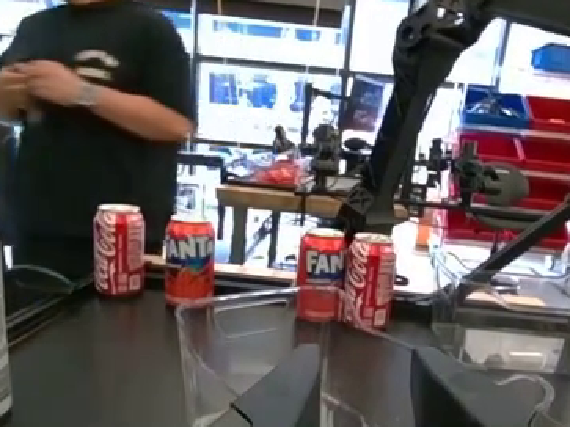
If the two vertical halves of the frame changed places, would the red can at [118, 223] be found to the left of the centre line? no
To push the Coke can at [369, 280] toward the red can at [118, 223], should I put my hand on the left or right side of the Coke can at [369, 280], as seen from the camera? right
